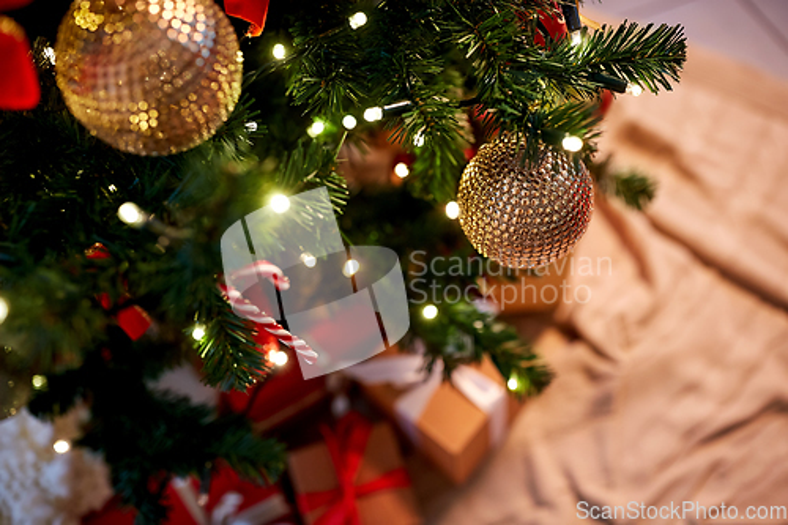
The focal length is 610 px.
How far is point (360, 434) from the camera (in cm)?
63.2
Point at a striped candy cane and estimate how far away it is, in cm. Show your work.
Pixel: (260, 314)
Edge pixels: (240, 270), (309, 363)
Size in pixels = sqrt((309 - 240)^2 + (363 - 270)^2) = 116 px
Physical size ≈ 6.9 cm
Depth = focal length * physical size / size in pixels = 610 * 6.9 / 116 = 36.3 cm
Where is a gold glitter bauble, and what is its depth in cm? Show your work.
Pixel: (524, 204)
Edge pixels: (459, 191), (590, 218)
Size in pixels = sqrt((590 - 459)^2 + (218 - 191)^2) = 134 px
Physical size ≈ 7.9 cm
Depth = focal length * physical size / size in pixels = 610 * 7.9 / 134 = 36.0 cm
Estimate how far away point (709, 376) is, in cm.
69.0
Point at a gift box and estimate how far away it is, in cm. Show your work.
Pixel: (215, 505)
Edge pixels: (82, 519), (286, 500)
Size in pixels = sqrt((286 - 82)^2 + (519 - 500)^2) = 205 px
Physical size ≈ 20.0 cm
Depth = focal length * physical size / size in pixels = 610 * 20.0 / 205 = 59.5 cm
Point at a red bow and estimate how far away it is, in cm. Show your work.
Pixel: (125, 314)
Edge pixels: (92, 246), (141, 336)
Size in pixels = sqrt((141 - 92)^2 + (336 - 246)^2) = 102 px
Physical size ≈ 6.7 cm
Depth = focal length * physical size / size in pixels = 610 * 6.7 / 102 = 40.1 cm
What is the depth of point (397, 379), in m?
0.65
